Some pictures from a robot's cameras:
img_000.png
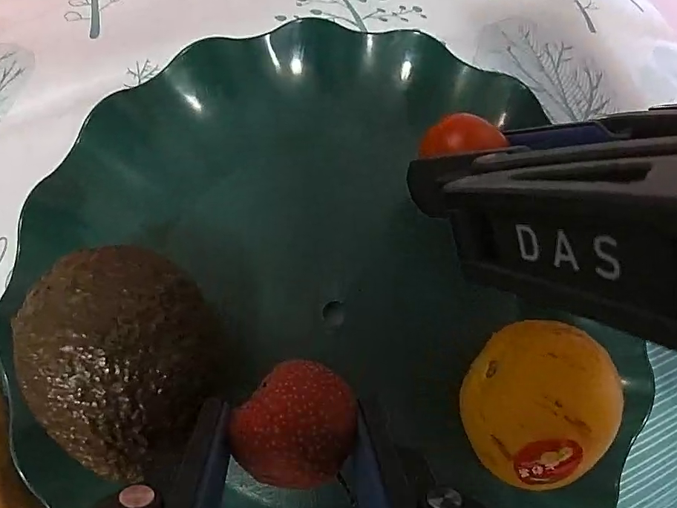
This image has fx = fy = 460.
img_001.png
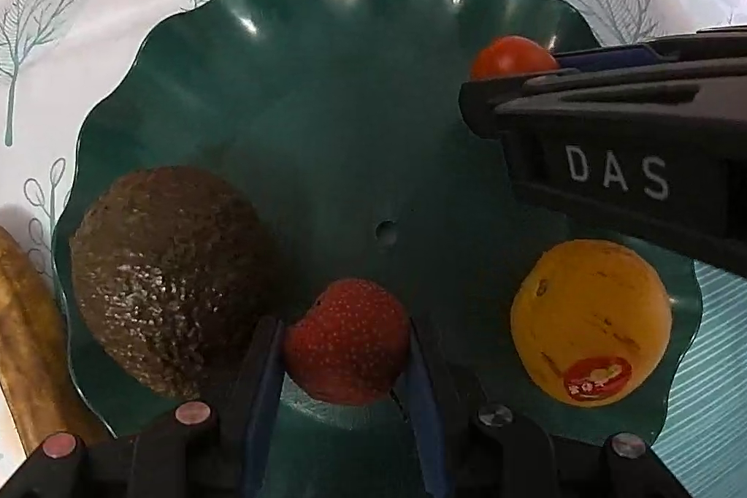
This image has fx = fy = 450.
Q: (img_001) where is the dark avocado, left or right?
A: Left.
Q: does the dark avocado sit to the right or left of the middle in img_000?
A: Left.
